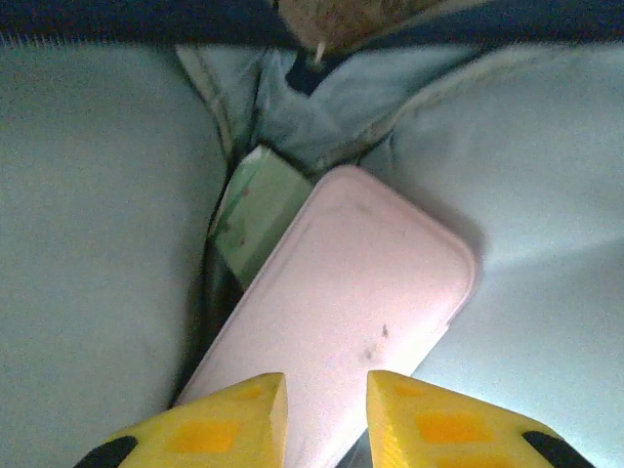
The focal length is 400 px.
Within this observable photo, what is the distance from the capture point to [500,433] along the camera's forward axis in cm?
6.2

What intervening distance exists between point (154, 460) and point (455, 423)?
5.0 cm

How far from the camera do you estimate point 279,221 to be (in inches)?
10.78

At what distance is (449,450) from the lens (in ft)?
0.193

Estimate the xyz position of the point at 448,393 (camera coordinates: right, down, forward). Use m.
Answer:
(0.026, 0.031, 0.076)

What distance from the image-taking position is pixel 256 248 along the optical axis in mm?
280

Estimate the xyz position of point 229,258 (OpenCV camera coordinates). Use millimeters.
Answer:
(-60, 18, 291)

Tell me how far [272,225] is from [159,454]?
220 mm

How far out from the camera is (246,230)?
285 millimetres

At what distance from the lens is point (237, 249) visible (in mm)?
287

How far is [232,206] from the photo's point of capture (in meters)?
0.294

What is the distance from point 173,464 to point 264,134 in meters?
0.256

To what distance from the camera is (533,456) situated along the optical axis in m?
0.056

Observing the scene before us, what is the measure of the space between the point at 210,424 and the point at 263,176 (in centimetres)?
22.6

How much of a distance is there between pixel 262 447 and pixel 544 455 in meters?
0.042

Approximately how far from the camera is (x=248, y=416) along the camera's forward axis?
7.0cm

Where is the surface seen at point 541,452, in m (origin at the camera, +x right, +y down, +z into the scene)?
(0.034, 0.032, 0.057)

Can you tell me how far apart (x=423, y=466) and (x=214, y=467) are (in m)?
0.030
